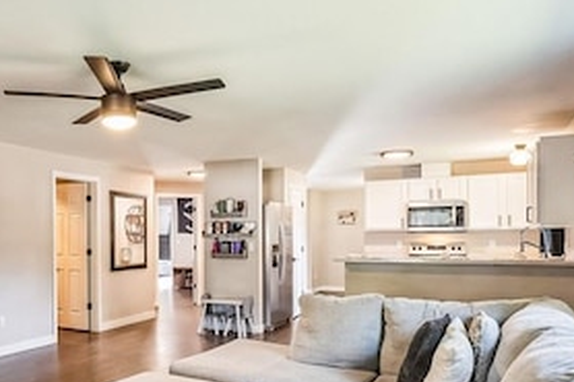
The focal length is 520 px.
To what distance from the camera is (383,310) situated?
11.4ft

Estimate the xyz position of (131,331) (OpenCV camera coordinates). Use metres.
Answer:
(-2.18, 1.94, 6.69)

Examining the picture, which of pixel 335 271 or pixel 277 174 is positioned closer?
pixel 277 174

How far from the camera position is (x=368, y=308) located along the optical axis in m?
3.44

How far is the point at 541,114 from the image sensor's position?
5139 millimetres

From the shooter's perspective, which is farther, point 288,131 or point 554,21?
point 288,131

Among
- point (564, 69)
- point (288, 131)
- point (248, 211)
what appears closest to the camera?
point (564, 69)

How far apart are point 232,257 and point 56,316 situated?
2447mm

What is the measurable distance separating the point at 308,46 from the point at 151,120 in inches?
80.1

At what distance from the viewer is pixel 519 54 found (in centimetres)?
345

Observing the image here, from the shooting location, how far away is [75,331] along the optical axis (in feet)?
21.8

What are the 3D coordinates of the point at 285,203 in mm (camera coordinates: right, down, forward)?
(-94, 218, 7731)

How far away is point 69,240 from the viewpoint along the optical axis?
6.92m

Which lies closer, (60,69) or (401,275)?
(60,69)

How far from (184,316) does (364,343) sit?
17.4 ft

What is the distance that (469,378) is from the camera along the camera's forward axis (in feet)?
8.97

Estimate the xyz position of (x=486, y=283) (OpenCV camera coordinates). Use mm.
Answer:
(1431, 724, 4145)

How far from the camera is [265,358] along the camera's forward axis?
11.3 feet

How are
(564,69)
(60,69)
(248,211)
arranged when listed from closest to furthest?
(60,69)
(564,69)
(248,211)

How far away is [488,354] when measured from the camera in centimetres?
283

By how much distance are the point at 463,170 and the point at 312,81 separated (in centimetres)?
493

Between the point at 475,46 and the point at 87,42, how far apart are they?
2171mm

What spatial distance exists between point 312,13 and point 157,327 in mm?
5591
